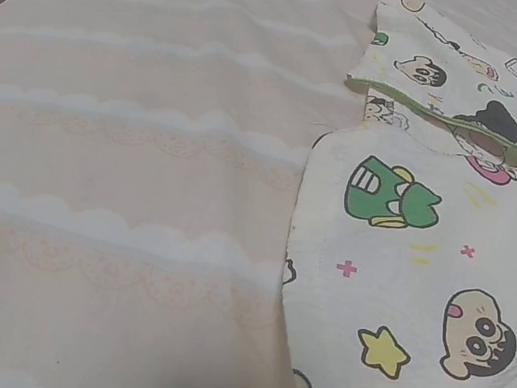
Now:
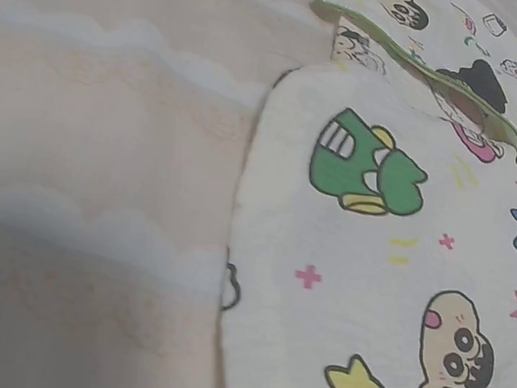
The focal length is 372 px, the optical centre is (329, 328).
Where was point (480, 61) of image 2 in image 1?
[494, 103]
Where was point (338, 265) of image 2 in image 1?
[368, 266]
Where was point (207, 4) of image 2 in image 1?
[264, 94]
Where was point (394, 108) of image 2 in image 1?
[413, 151]
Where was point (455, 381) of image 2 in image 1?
[477, 359]
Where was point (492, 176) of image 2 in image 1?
[509, 196]
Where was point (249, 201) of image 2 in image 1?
[302, 227]
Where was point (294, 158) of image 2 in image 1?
[332, 194]
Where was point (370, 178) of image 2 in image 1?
[393, 205]
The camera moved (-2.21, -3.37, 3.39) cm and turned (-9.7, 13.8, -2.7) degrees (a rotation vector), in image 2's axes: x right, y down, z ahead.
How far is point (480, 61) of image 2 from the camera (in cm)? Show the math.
Same point in image 1: (494, 103)
Lens distortion: too large to triangulate
Depth ≈ 18.9 cm
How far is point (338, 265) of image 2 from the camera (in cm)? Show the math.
Same point in image 1: (368, 266)
Lens distortion: small
With the camera's turn undone = (368, 266) rotated by (9.7, -13.8, 2.7) degrees = (282, 198)
Parallax in y = 198 - 265 = -67 px
Pixels from centre = 198 - 328 = -130 px
Depth = (focal length × move down - pixels from centre × move ahead) / parallax = (372 × (-3.37) - (-130) × 3.39) / (-67) = (-1253.64 - (-440.7)) / (-67) = -812.94 / (-67) = 12.1 cm
